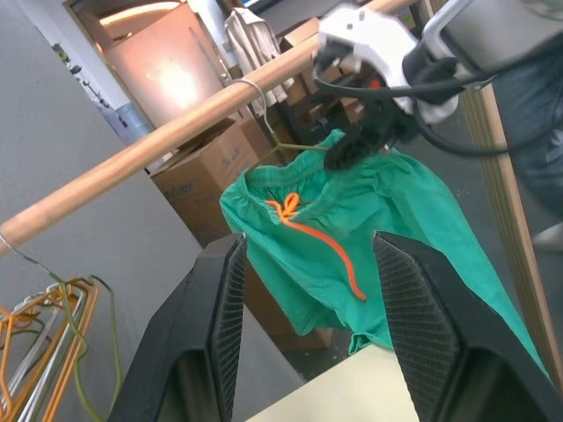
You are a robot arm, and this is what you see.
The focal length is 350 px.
depth reading for the wooden rail @ (159,141): 33.6 centimeters
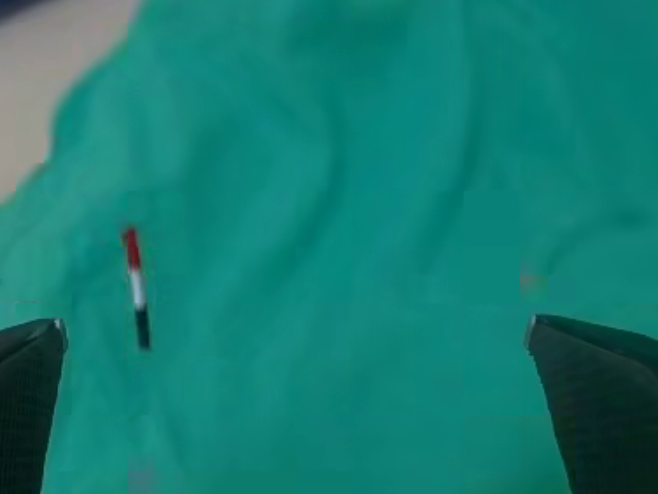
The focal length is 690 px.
depth reading for the spot at pixel (6,247): 23.0 centimeters
